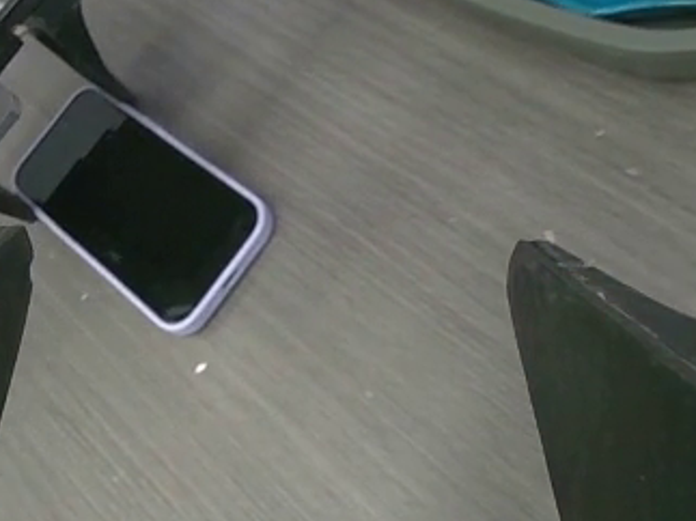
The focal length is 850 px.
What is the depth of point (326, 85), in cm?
41.7
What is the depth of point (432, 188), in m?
0.373
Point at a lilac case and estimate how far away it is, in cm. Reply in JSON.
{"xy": [199, 317], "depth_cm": 38.8}
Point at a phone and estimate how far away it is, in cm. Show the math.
Location: (141, 207)
Edges: (94, 267), (185, 147)
Size in the image = √((185 - 94)² + (267 - 147)²) = 151 px
True size ≈ 7.5 cm
Distance = focal length × true size / size in the image = 850 × 7.5 / 151 = 42.2 cm
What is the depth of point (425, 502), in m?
0.324
